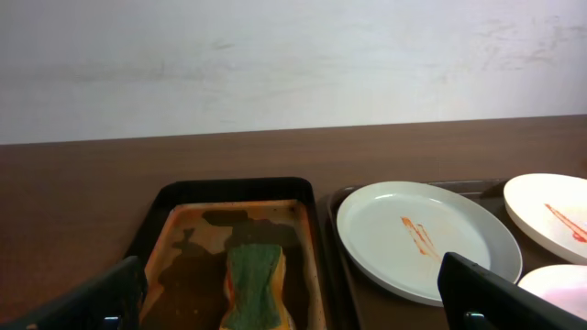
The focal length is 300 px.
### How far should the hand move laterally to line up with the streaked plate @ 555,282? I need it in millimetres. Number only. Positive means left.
-246

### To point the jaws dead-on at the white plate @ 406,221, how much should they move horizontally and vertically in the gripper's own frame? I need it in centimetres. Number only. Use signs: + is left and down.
(-14.0, 15.3)

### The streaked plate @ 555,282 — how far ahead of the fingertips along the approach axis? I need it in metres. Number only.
0.131

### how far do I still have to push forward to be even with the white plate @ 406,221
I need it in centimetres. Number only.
23.2

